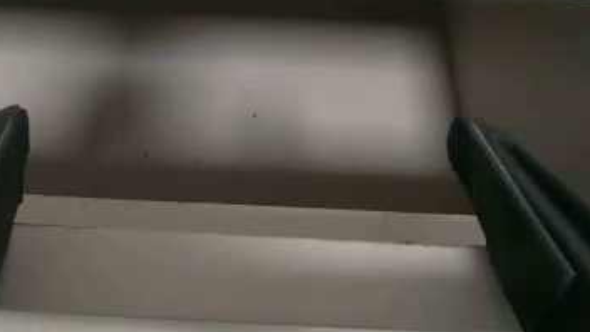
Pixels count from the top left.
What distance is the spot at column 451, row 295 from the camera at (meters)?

Roughly 0.133m.

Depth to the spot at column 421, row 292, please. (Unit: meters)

Somewhere near 0.134m.

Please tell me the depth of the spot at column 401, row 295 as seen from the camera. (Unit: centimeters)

Somewhere near 13.5cm.

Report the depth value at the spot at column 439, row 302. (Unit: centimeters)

It's about 13.3cm away.

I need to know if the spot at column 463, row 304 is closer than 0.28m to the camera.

Yes.

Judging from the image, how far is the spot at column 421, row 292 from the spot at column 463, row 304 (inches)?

approx 0.4in

